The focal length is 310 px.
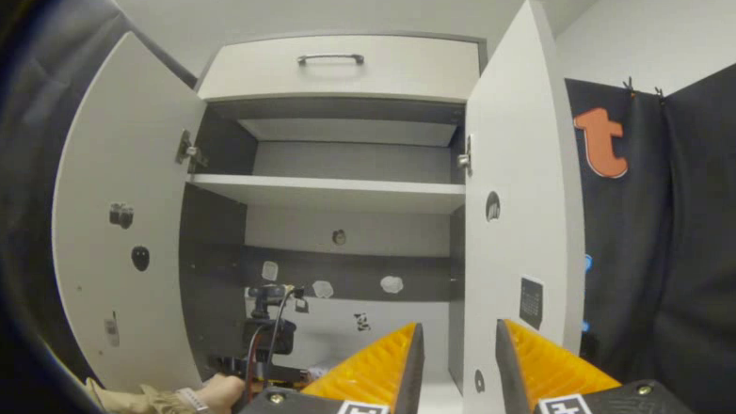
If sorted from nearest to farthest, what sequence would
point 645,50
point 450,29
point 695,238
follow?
point 695,238 < point 645,50 < point 450,29

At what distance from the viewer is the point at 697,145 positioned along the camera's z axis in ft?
1.677

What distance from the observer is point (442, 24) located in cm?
187.6

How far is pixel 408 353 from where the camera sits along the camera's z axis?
0.113 m

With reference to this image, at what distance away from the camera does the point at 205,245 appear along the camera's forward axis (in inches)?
22.39

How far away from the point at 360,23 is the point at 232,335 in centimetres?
233.8

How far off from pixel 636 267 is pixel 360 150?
34.36 inches

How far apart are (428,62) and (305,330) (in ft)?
2.367

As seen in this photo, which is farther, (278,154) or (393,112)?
(278,154)

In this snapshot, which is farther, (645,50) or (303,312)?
(645,50)

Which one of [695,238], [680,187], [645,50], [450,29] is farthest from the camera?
[450,29]

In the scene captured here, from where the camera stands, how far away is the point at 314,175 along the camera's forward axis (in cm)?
74.3

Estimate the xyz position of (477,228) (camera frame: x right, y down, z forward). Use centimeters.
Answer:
(13.7, 3.1, 36.1)

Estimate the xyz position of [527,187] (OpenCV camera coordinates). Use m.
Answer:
(0.125, -0.017, 0.213)

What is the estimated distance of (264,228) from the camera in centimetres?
74.8

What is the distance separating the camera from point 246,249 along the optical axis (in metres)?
0.743

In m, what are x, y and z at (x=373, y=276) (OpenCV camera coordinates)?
(0.007, 0.185, 0.703)

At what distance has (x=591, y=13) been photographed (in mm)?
1283

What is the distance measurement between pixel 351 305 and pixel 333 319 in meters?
0.063

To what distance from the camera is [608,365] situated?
1.840 feet

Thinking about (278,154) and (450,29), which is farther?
(450,29)

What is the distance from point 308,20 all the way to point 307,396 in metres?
2.530

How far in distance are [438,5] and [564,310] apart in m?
2.314
